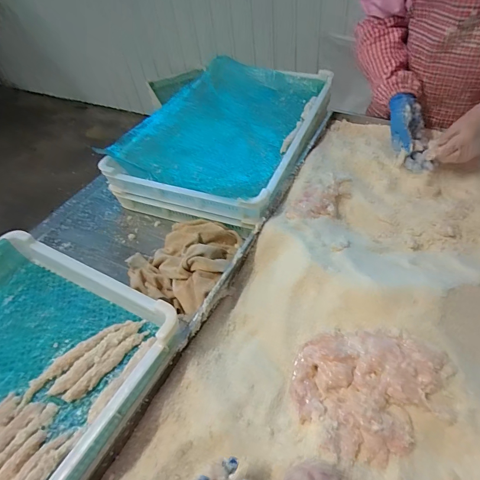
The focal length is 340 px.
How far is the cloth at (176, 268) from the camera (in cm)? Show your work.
Edge pixels: (208, 220), (153, 298)
Real size: about 18.5 cm
Size in the image = sqrt((208 - 153)^2 + (298 - 220)^2) = 95 px
Depth = focal length * real size / size in the image = 340 * 18.5 / 95 = 66.2 cm
